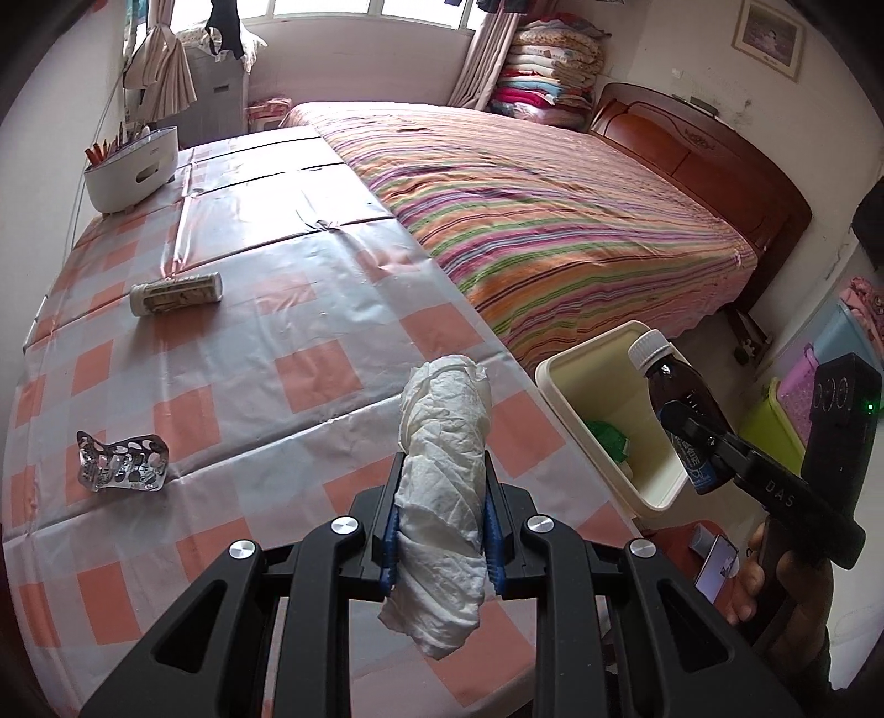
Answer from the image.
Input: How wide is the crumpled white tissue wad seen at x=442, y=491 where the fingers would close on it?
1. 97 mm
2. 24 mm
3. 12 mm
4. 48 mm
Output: 2
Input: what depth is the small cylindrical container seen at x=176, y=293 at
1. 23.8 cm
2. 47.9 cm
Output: 1
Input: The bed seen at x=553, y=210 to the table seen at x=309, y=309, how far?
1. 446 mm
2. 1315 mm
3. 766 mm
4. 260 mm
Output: 1
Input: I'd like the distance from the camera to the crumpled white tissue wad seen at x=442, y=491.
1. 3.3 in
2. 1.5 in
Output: 1
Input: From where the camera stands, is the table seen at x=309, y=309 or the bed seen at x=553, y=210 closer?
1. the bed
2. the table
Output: 2
